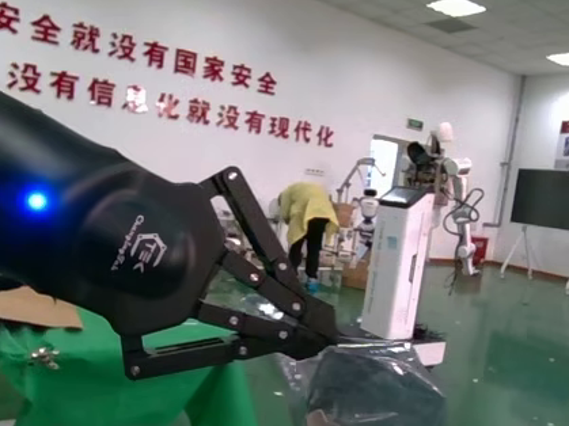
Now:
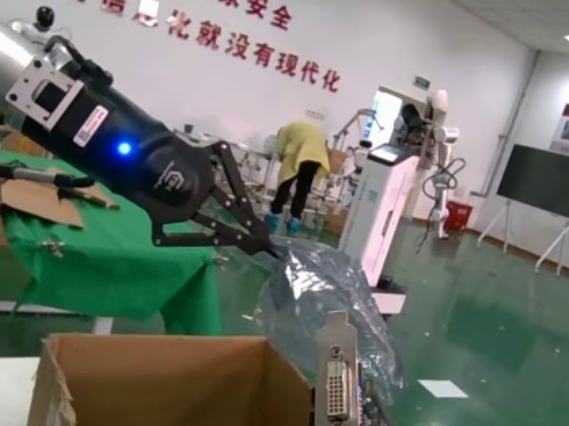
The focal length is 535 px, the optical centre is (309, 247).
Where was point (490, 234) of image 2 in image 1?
[512, 262]
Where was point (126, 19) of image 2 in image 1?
[116, 109]
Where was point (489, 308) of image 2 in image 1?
[531, 341]
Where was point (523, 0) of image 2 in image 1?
[500, 29]
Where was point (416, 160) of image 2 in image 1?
[431, 198]
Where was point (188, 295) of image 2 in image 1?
[212, 388]
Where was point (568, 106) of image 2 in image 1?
[564, 123]
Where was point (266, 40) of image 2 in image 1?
[255, 107]
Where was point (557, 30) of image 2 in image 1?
[539, 52]
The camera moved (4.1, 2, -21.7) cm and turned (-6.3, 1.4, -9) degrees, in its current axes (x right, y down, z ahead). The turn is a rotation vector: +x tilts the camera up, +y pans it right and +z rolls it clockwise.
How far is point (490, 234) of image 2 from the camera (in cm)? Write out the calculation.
Match in image 1: (512, 262)
Lens distortion: small
With the camera's turn undone = (512, 262) rotated by (6.3, -1.4, 9) degrees = (497, 234)
Parallax in x = 497 - 490 = 7 px, too small to triangulate
Depth by eye ≈ 877.1 cm
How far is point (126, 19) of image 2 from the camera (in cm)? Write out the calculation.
Match in image 1: (116, 109)
Lens distortion: small
With the camera's turn undone = (116, 109) rotated by (6.3, -1.4, 9) degrees = (123, 11)
Parallax in y = 11 - 19 = -8 px, too small to triangulate
Depth by eye ≈ 598.8 cm
